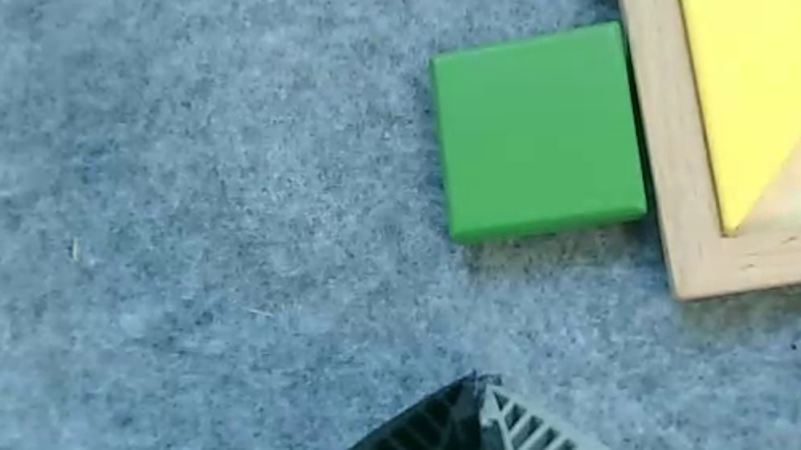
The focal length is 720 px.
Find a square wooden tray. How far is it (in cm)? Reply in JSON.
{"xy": [676, 178], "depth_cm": 12.1}
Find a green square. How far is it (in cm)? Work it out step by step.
Pixel: (540, 128)
Endpoints: (440, 150), (637, 117)
Size in the image = √((637 - 440)² + (150 - 117)²) = 200 px
Real size ≈ 3.4 cm
Distance from the camera = focal length × real size / size in the image = 720 × 3.4 / 200 = 12.2 cm
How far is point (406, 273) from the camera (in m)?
0.134
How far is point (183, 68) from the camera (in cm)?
14.3
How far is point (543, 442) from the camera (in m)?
0.105
